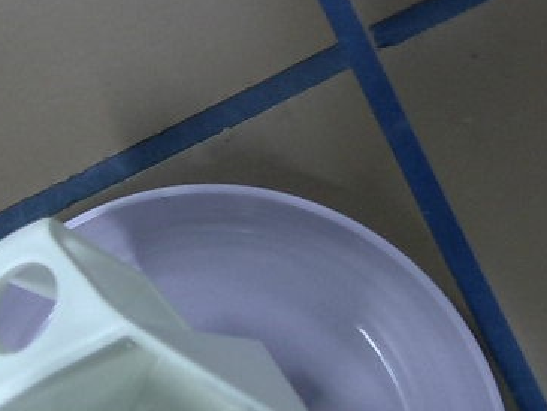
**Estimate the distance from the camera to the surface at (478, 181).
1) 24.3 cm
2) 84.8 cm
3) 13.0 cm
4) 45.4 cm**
1

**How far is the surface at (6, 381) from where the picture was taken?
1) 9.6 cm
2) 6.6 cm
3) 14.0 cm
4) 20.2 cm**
3

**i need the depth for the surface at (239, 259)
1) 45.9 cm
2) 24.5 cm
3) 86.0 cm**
2

